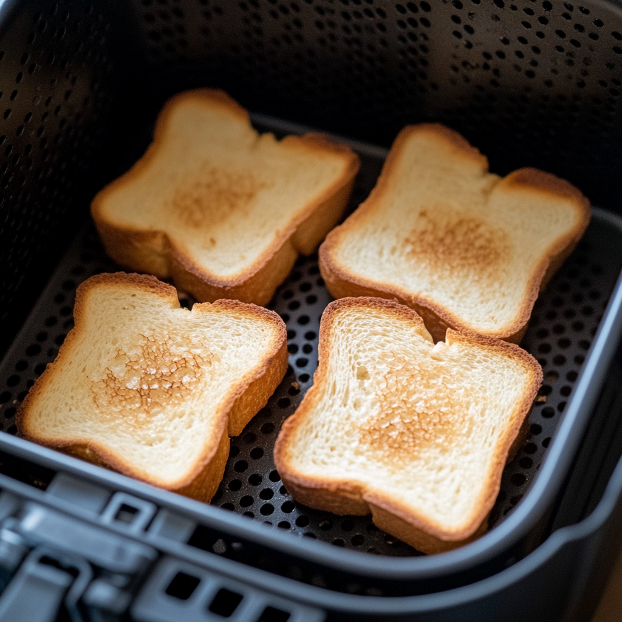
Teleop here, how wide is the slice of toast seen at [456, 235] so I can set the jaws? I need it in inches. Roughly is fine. 5 in
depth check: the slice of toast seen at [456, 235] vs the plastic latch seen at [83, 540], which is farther the slice of toast
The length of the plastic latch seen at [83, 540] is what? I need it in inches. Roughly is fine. 2 in
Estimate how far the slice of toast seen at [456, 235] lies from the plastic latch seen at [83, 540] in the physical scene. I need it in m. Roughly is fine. 0.24 m
